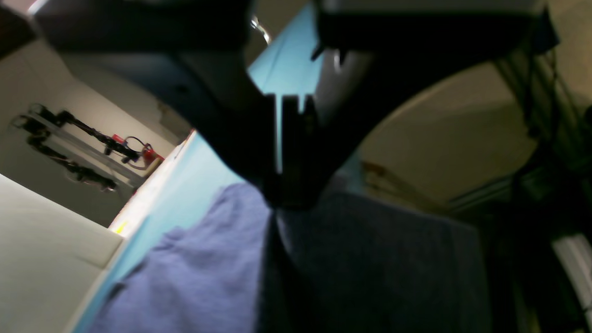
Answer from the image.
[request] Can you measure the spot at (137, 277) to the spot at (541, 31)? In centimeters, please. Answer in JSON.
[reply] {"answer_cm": 78.6}
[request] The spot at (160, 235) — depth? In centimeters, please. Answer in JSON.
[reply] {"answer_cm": 47.4}
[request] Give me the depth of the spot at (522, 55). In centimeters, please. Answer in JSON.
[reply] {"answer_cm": 56.0}
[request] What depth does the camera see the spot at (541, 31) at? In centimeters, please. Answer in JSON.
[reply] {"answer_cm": 50.9}
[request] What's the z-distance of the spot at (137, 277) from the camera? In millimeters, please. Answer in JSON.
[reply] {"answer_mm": 395}
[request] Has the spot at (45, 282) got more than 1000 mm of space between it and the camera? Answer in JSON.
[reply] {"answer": false}
